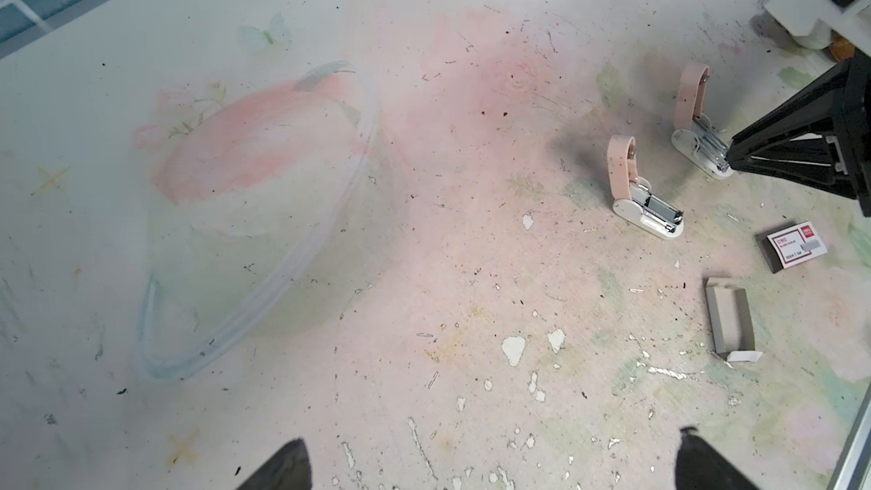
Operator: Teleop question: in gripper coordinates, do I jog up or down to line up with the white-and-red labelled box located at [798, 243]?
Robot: down
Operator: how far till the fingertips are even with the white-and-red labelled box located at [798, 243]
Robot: 25.1 centimeters
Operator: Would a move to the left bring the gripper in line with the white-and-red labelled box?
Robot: no
